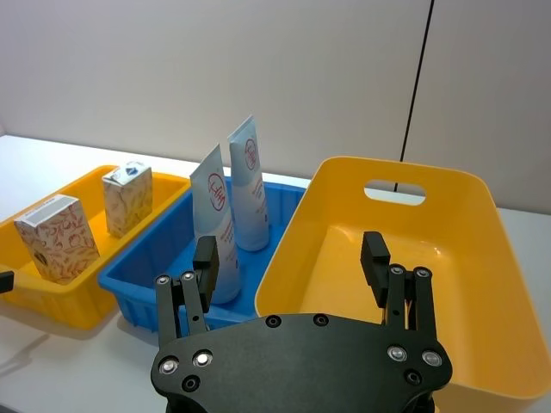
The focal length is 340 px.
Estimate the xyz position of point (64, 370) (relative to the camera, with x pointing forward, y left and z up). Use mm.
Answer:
(323, 205, -160)

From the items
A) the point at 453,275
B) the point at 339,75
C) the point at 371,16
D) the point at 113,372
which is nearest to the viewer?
the point at 113,372

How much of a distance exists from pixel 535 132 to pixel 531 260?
18.1cm

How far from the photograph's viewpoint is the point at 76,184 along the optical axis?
0.476 metres

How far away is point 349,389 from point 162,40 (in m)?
0.616

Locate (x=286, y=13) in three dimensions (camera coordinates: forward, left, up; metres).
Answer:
(0.491, -0.013, 0.281)

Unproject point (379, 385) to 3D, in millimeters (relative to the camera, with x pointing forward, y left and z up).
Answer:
(99, -30, -53)

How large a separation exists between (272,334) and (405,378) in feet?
0.143

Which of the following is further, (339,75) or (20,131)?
(20,131)

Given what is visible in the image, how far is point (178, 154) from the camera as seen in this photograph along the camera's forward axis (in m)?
0.694

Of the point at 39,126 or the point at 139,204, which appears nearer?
the point at 139,204

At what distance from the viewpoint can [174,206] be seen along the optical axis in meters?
0.432

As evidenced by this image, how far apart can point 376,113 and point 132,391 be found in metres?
0.485

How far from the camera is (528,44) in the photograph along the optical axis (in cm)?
42.5

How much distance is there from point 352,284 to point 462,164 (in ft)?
0.945

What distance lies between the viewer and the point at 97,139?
2.403 ft

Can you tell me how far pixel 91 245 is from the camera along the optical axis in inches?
15.96

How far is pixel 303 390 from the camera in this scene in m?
0.099

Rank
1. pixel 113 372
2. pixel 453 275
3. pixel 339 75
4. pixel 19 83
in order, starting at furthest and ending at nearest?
1. pixel 19 83
2. pixel 339 75
3. pixel 453 275
4. pixel 113 372

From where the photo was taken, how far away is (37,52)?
65.3cm

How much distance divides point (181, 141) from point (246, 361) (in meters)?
0.621

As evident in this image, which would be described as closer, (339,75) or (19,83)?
(339,75)

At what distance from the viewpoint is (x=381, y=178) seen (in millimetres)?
434
